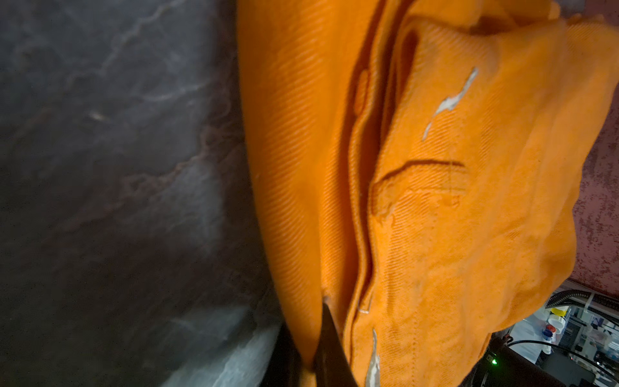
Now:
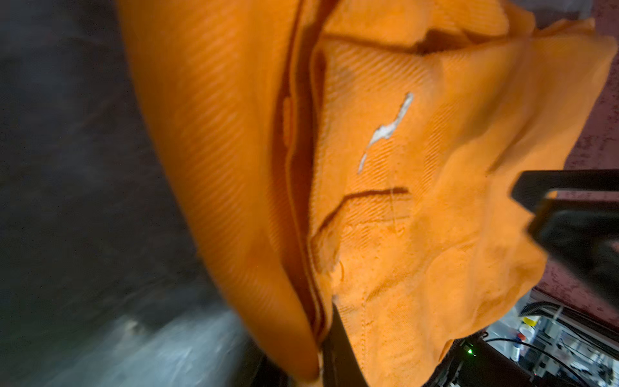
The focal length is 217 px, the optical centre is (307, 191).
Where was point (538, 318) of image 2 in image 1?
[567, 308]
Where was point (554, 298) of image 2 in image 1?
[583, 285]
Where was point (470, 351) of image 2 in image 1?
[494, 361]
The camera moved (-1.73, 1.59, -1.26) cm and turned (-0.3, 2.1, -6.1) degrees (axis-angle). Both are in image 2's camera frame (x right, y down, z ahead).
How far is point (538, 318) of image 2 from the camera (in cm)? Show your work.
Same point in image 1: (567, 308)
Lens distortion: small, but non-square pixels can throw off triangulation
Depth by eye ~ 52.4 cm
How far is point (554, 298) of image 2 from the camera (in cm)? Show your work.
Same point in image 1: (583, 285)
Lens distortion: small, but non-square pixels can throw off triangulation
Depth by eye ~ 47.5 cm
